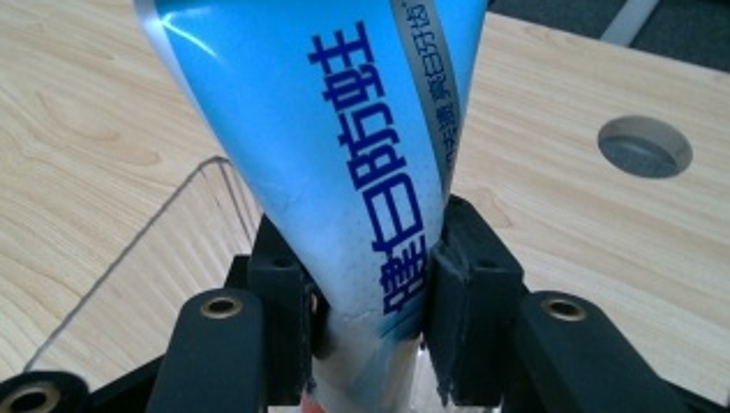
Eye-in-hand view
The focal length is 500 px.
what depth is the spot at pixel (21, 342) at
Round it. About 25 centimetres.
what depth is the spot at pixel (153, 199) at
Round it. About 30 centimetres.
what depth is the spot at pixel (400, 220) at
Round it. About 8 centimetres.
